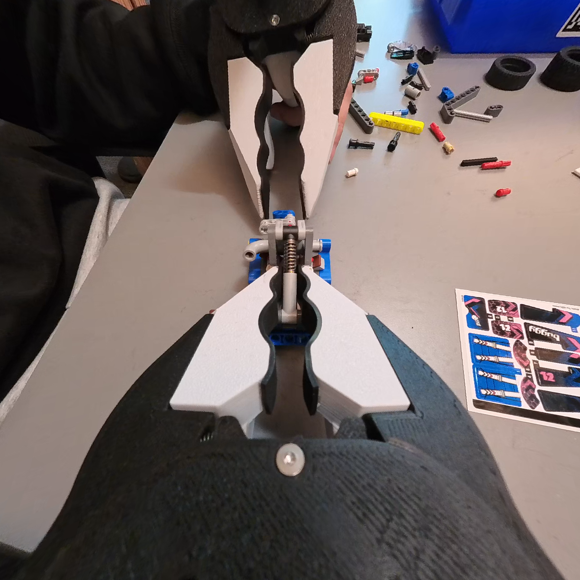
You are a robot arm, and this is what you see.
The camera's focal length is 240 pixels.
**distance camera pixel (x=511, y=332)
Give it in centimeters. Roughly is fine.**
16

**Tell me the distance between the camera and pixel (x=370, y=17). Give it in centimeters. Roughly is fine.**
36

**In this picture, how far from the camera is pixel (x=276, y=340) (centimeters)? Roughly is fine.**
15

**How much more remote from the camera is pixel (x=198, y=47) than pixel (x=280, y=3) (centimeters)? Roughly is fine.**
8

**From this vantage point, how far off is pixel (x=576, y=481) (centimeters)? Roughly is fine.**
13

**Is the gap between the camera and pixel (x=333, y=58) smaller than 9.6 centimetres?**
No

**How far from pixel (x=576, y=481) is pixel (x=198, y=47) (centimeters)? Roughly is fine.**
41

